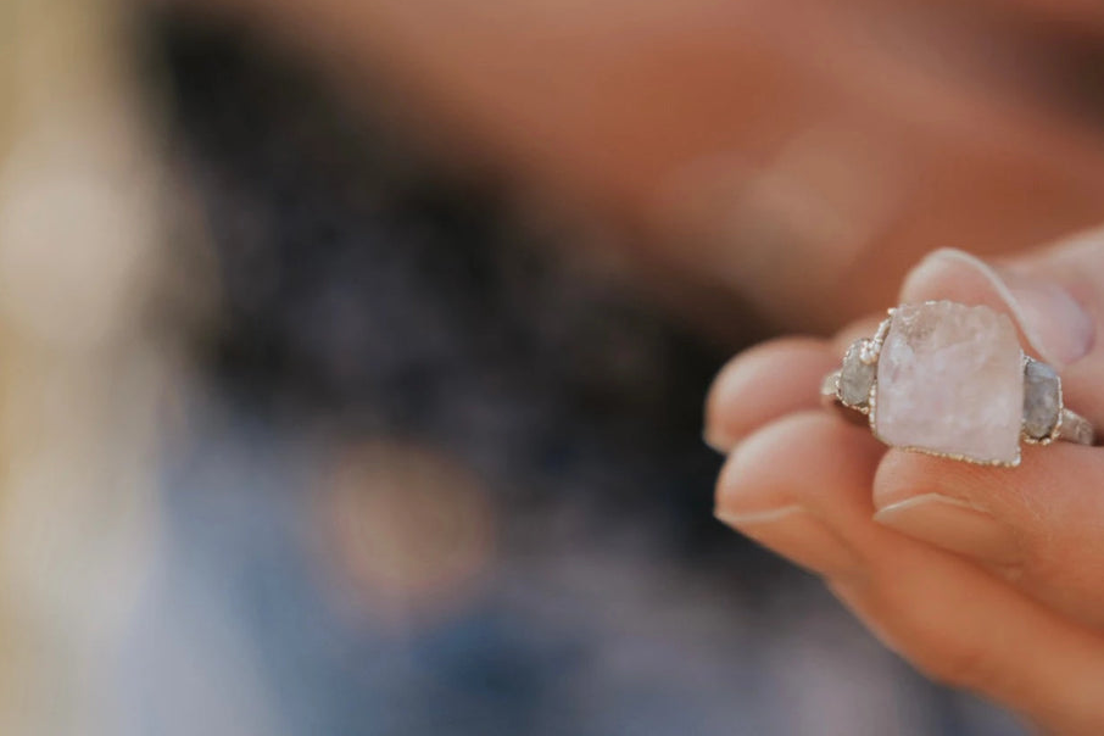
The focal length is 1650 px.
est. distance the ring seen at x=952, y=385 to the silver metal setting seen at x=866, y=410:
0.3 inches
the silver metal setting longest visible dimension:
0.9 inches
